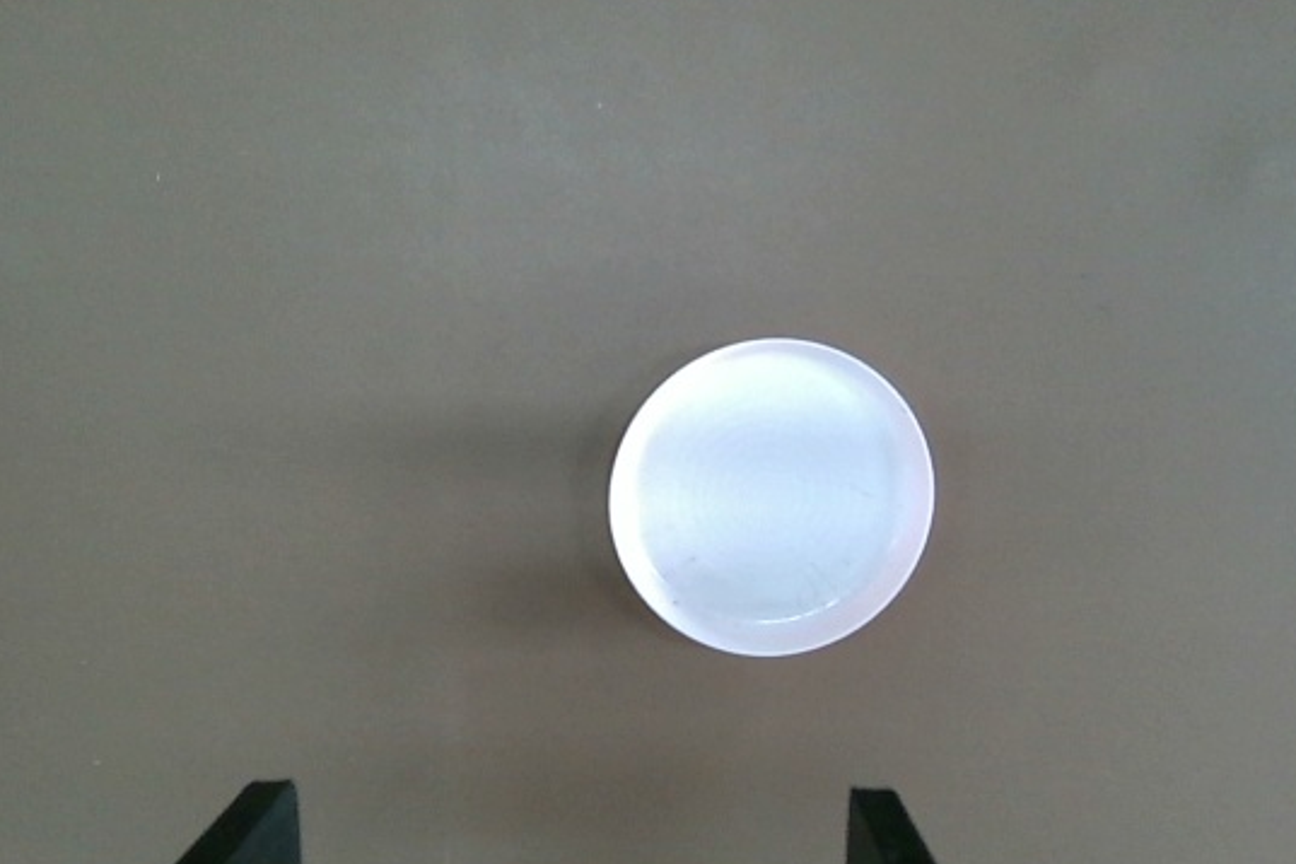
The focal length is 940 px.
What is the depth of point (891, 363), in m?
0.530
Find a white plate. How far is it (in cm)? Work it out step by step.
Location: (773, 466)
Edges: (657, 611), (888, 381)
Apparent size = sqrt((888 - 657)**2 + (611 - 381)**2) = 326 px
Physical size ~ 18.3 cm
Distance from the camera = focal length * physical size / apparent size = 940 * 18.3 / 326 = 52.8 cm
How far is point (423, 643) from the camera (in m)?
0.551
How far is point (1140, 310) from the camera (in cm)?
52.8
